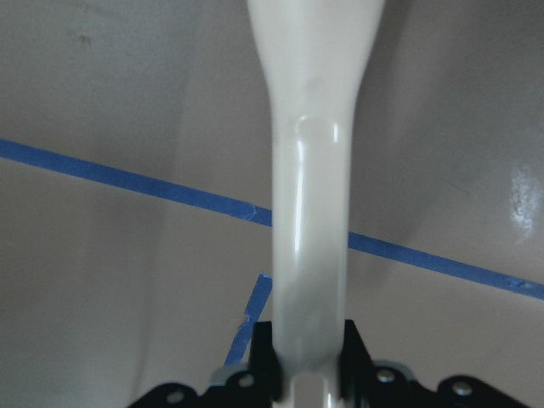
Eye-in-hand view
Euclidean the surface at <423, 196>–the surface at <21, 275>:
24 centimeters.
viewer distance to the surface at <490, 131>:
19 centimeters.
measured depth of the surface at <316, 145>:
11 centimeters.
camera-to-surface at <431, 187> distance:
20 centimeters.
